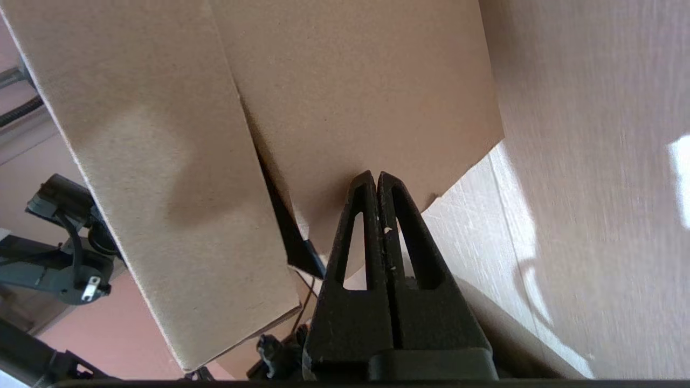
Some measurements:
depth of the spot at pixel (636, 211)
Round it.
19 centimetres
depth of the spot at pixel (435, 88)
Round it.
16 centimetres
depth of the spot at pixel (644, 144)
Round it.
17 centimetres
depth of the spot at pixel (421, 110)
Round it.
16 centimetres
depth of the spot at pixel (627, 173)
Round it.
18 centimetres
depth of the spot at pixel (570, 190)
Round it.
22 centimetres
